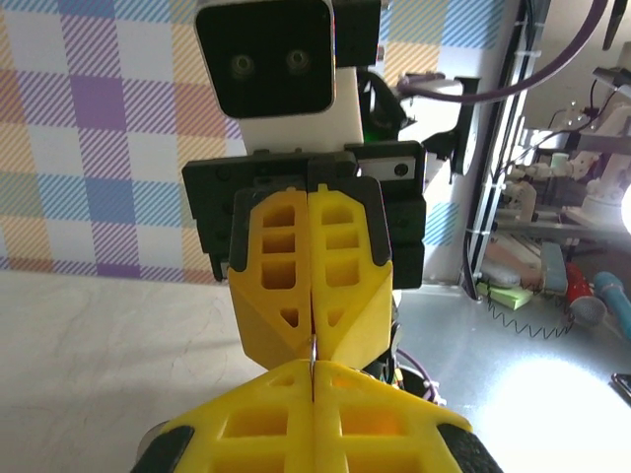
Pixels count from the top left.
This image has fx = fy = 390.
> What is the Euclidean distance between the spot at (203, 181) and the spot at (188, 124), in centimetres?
58 cm
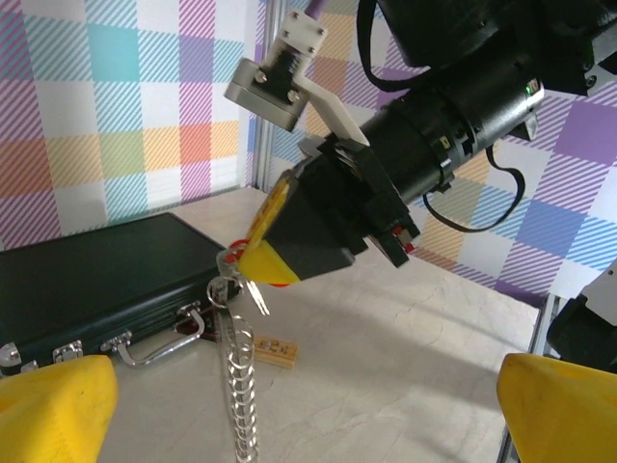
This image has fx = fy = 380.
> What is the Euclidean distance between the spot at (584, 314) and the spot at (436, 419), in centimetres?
19 cm
